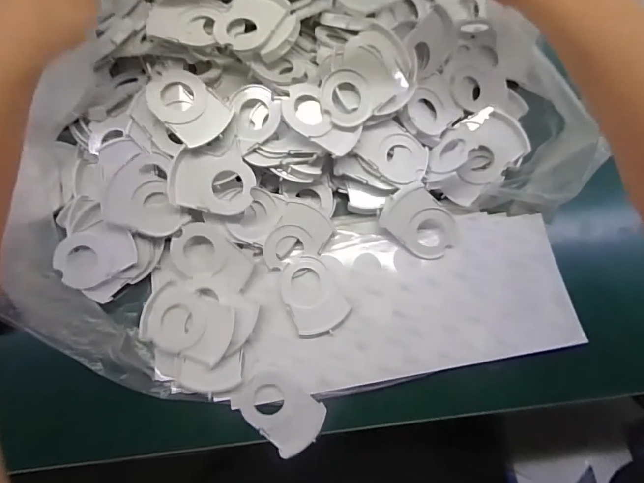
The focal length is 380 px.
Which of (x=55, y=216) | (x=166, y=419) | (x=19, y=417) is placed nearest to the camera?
(x=19, y=417)

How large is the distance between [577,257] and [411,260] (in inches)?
6.84

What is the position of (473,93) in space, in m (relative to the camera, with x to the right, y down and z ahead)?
(0.173, -0.169, 0.437)

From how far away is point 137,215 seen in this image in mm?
372

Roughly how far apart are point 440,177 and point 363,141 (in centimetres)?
8.8

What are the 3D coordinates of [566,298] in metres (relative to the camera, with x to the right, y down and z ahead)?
(0.247, 0.057, 0.387)

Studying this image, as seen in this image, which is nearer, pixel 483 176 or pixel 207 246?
pixel 207 246

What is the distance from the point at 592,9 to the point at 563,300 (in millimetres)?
259

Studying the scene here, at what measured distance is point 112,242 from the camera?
0.379 meters

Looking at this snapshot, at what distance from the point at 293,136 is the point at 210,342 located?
0.212 m

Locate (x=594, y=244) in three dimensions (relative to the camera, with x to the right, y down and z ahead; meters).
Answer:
(0.281, 0.003, 0.394)

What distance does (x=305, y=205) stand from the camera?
1.286 feet

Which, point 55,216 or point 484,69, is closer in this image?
point 55,216

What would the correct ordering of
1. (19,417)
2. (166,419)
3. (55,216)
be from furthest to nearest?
(166,419)
(55,216)
(19,417)

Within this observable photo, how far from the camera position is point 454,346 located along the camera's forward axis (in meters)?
0.373

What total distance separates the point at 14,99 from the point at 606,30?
0.392m

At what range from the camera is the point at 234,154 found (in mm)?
372

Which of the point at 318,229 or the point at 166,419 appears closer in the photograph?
the point at 318,229

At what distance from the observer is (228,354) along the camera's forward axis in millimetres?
357

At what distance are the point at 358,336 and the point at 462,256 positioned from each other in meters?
0.137

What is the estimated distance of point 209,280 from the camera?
0.380 m

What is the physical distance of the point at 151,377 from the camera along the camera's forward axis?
37.2 centimetres

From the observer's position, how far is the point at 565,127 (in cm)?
42.6
